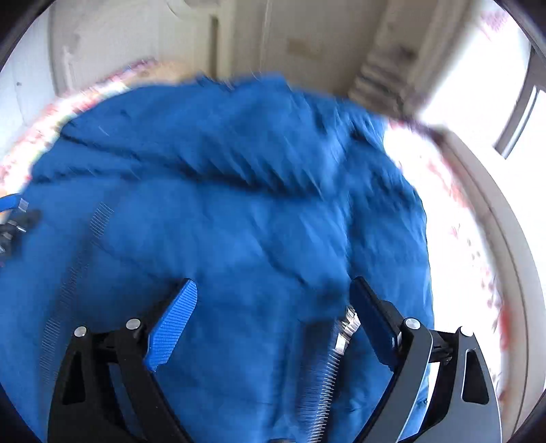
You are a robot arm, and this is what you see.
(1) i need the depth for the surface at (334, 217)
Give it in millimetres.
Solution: 143
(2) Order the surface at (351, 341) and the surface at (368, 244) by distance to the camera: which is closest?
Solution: surface at (351, 341)
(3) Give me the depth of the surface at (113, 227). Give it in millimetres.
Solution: 117
